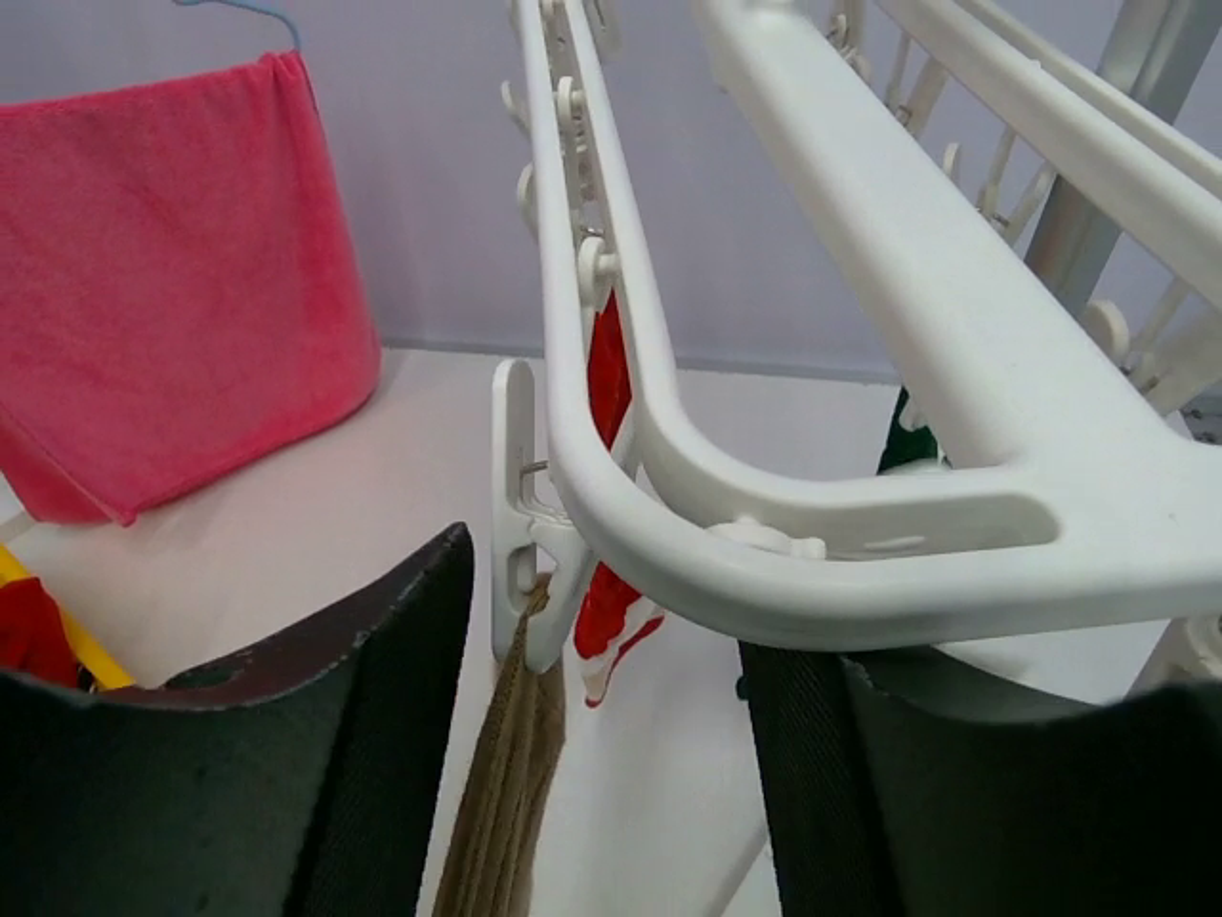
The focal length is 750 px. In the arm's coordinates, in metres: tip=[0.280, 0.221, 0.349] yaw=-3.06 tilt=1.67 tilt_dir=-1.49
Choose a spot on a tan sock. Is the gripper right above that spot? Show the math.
Tan sock: pixel (501, 784)
Where the gripper would land: (599, 548)
Error right in the picture ≈ -0.019 m
Error up in the picture ≈ -0.038 m
Picture right, in the arm's axes = (cos(yaw), sin(yaw)) = (cos(-3.06), sin(-3.06)) = (-0.997, -0.082)
Picture up, in the arm's axes = (-sin(yaw), cos(yaw)) = (0.082, -0.997)
Move = error right · picture right + error up · picture up = -0.019 · (-0.997, -0.082) + (-0.038) · (0.082, -0.997) = (0.016, 0.039) m
New position = tip + move = (0.280, 0.221) + (0.016, 0.039) = (0.296, 0.260) m
Length of the move = √(0.016² + 0.039²) = 0.042 m
Lined up (within 0.02 m)? 0.042 ≥ 0.02, so no
